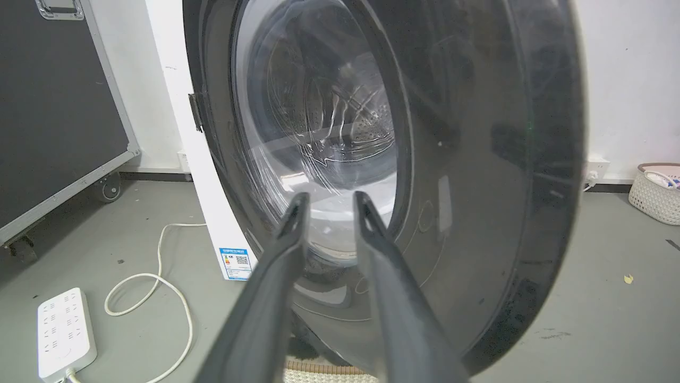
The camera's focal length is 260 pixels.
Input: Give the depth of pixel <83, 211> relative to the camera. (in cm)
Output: 102.2 centimeters
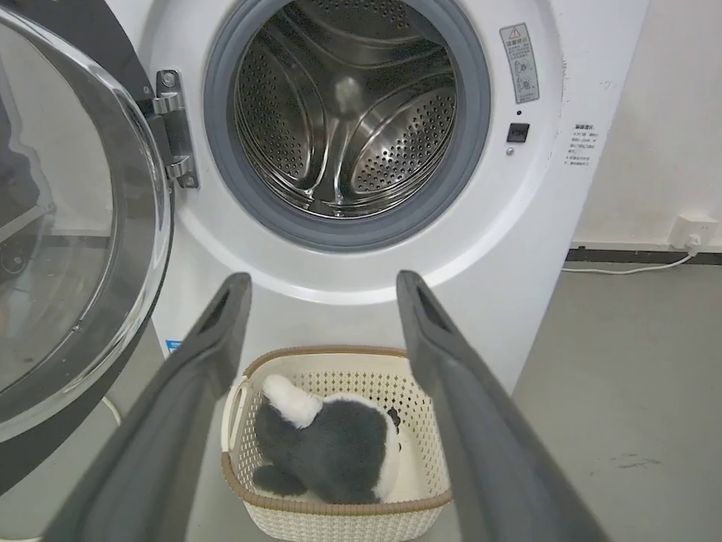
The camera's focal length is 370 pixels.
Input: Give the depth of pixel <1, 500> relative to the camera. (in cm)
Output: 49.3 centimeters
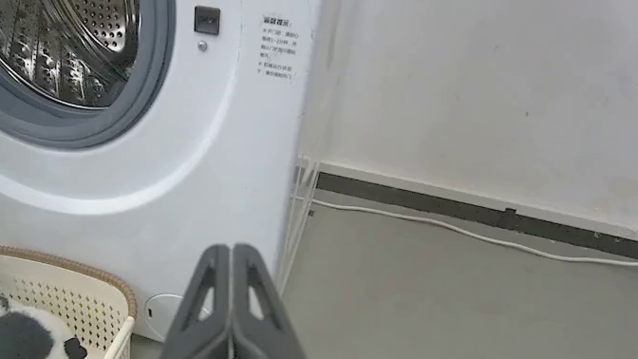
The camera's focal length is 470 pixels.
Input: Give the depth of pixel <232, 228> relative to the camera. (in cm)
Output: 49.4 centimeters
